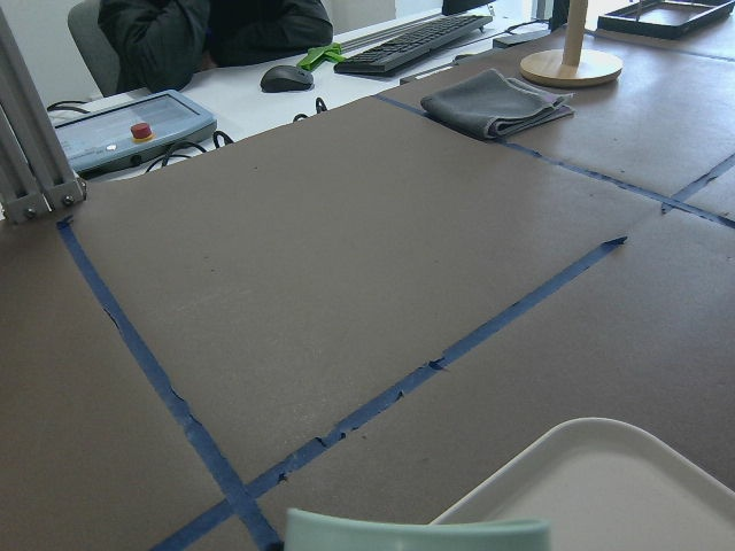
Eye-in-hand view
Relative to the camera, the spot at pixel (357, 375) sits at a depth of 30.6 centimetres.
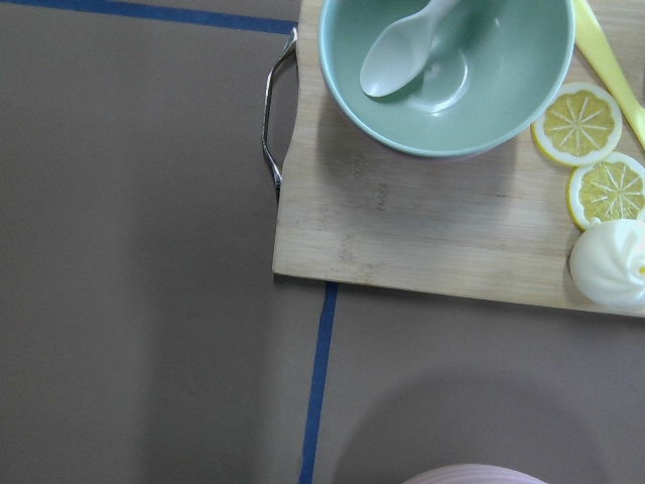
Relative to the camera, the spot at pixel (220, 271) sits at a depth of 34.2 centimetres.
